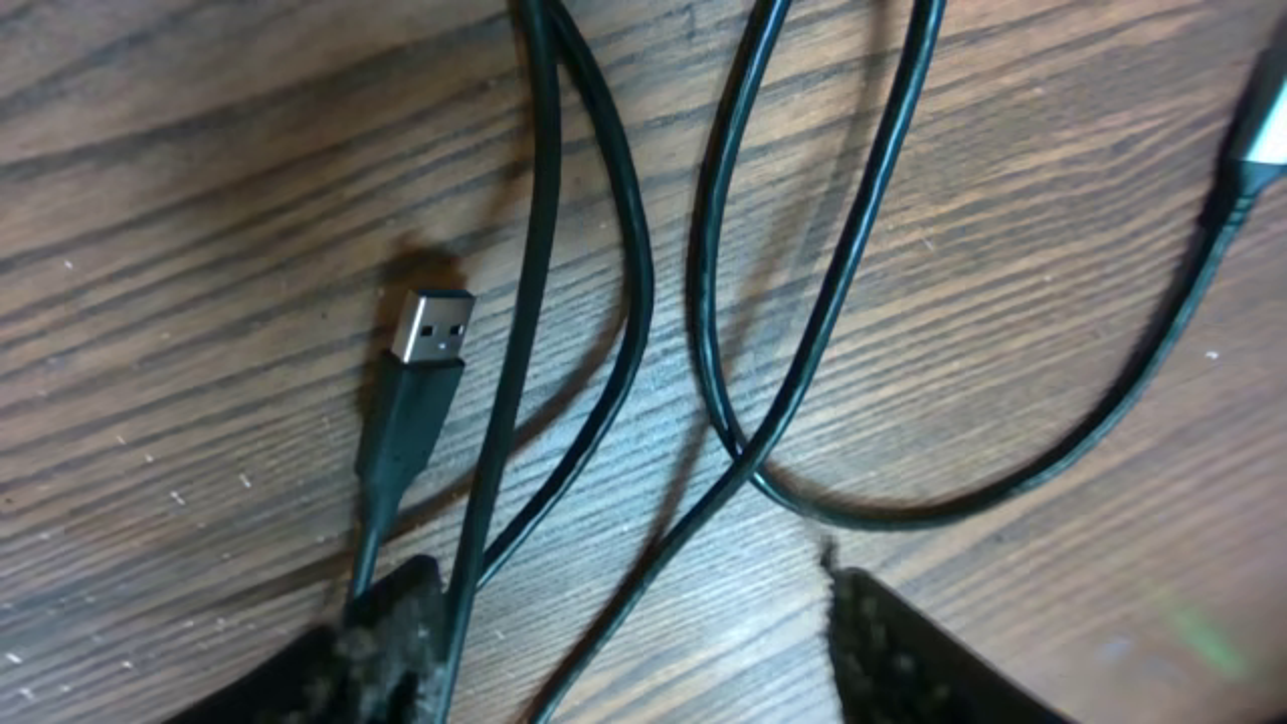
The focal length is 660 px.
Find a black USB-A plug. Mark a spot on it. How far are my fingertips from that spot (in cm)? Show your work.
Where the fingertips would meet: at (639, 594), depth: about 9.5 cm
Black USB-A plug: at (417, 375), depth: about 11.3 cm
Ahead = object depth - fingertip depth = 11.3 - 9.5 = 1.8 cm
Right of the fingertips: about -3.9 cm
Down from the fingertips: about -3.2 cm
Distance = sqrt(ahead^2 + right^2 + down^2) = sqrt(1.8^2 + (-3.9)^2 + (-3.2)^2) = 5.4 cm
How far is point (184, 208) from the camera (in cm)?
10.3
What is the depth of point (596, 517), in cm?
15.0
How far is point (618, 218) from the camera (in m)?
0.12
